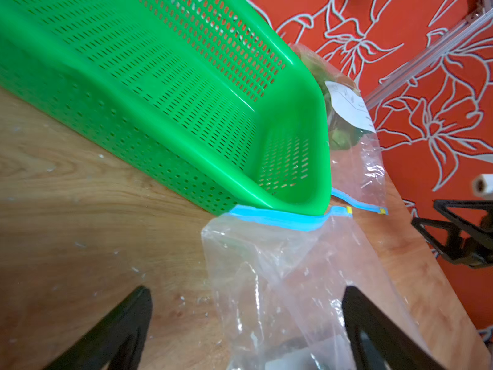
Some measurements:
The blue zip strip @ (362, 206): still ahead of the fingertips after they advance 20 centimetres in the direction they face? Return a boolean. True
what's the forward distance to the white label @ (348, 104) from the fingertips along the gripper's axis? 34.6 centimetres
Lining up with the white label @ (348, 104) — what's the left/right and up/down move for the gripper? Right: 18.9 centimetres, up: 2.8 centimetres
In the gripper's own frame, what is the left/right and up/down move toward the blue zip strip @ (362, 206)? Right: 22.7 centimetres, down: 14.2 centimetres
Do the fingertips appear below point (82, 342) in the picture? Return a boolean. False
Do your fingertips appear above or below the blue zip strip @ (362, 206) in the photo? Below
